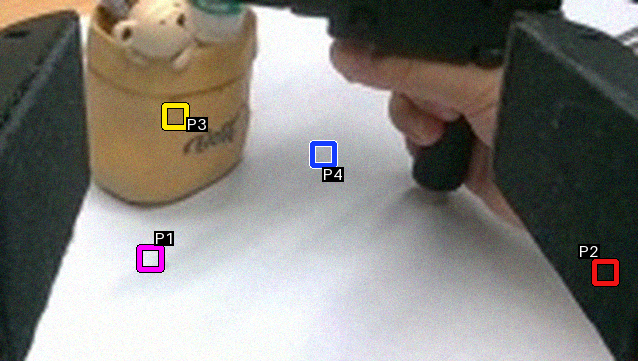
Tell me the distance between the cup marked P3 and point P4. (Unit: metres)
0.102
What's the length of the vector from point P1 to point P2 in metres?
0.251
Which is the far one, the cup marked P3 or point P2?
cup marked P3
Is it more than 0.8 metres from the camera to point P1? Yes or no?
no
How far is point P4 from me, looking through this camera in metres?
0.394
